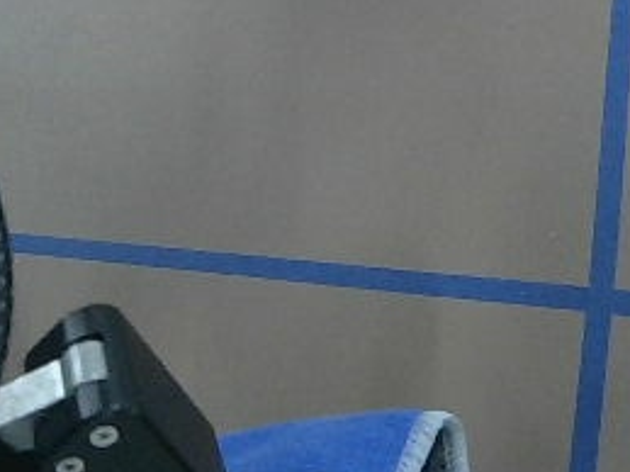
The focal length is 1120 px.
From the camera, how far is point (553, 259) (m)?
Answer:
0.465 meters from the camera.
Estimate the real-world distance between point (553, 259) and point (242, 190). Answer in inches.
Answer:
My estimate is 5.8 inches.
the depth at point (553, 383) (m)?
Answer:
That's 0.452 meters.
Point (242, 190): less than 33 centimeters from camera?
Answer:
no
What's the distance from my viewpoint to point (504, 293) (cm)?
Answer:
That's 46.9 centimeters.
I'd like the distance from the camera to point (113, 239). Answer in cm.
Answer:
54.7 centimeters.
